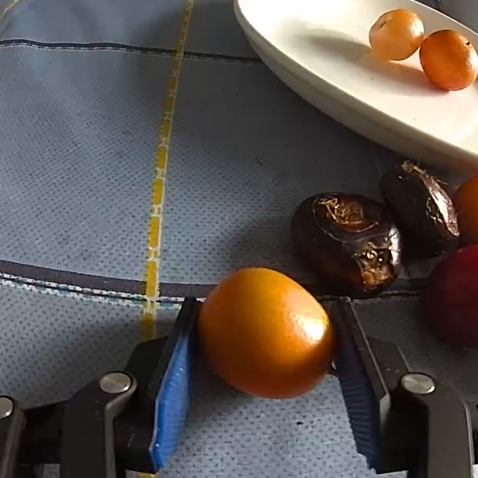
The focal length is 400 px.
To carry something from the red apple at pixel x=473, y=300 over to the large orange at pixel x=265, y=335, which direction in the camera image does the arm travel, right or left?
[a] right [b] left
[b]
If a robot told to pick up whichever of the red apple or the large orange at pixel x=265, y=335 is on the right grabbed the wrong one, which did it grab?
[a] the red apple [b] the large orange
[b]
